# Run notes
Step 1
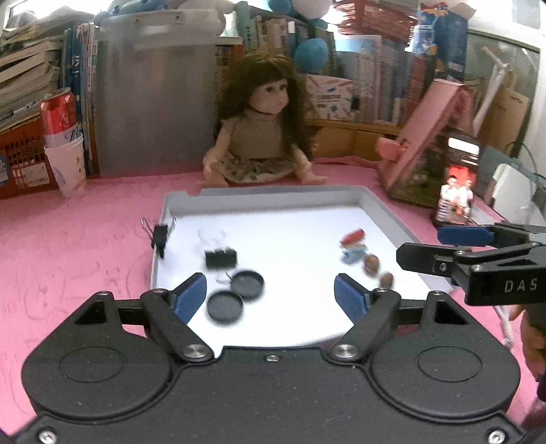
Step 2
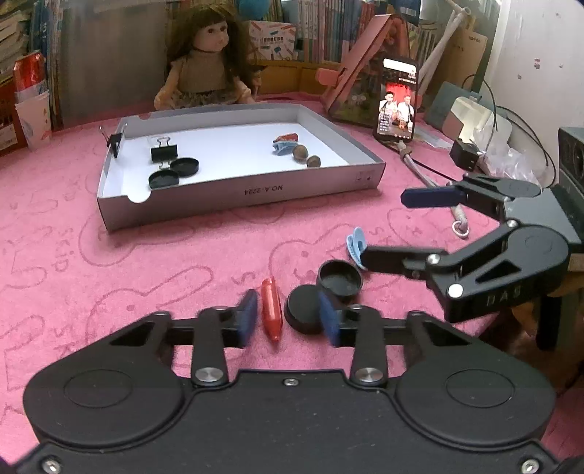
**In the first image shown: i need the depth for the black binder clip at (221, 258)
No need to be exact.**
~10in

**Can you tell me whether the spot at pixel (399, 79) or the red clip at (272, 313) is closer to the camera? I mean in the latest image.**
the red clip at (272, 313)

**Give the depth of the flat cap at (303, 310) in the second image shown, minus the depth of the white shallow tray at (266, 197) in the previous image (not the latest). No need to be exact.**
-7in

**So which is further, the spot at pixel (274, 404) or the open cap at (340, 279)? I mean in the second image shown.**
the open cap at (340, 279)

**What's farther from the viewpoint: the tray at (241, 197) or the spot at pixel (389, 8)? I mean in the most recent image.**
the spot at pixel (389, 8)

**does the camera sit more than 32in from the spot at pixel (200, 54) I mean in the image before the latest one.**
nope

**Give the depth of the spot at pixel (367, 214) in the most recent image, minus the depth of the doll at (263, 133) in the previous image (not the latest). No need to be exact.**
-5in

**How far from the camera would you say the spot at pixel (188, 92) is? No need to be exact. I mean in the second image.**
~18in

